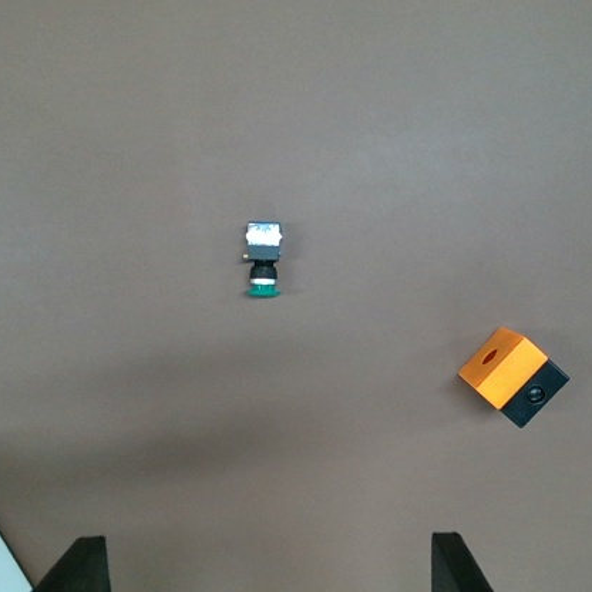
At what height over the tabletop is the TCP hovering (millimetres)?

About 462 millimetres

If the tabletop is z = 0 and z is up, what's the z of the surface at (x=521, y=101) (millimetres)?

About 0 millimetres

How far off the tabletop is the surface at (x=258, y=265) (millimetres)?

About 19 millimetres

